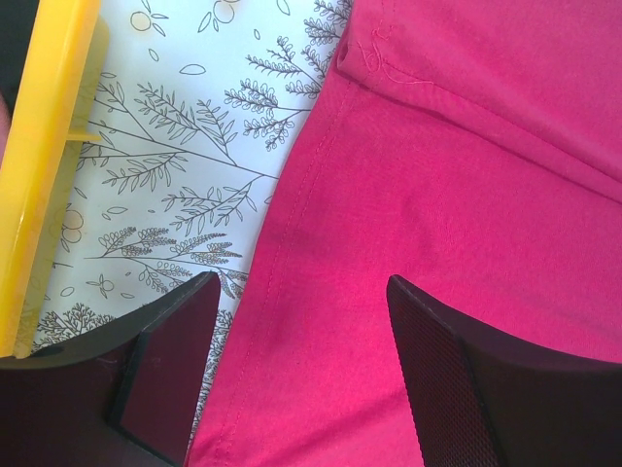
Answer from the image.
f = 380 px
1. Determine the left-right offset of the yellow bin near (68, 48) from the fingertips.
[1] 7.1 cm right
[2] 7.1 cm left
[2] 7.1 cm left
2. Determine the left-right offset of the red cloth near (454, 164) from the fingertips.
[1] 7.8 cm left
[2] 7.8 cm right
[2] 7.8 cm right
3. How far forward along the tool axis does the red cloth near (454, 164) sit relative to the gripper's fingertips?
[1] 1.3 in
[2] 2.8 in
[2] 2.8 in
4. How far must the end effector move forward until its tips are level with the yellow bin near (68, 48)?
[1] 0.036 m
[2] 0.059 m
[1] 0.036 m
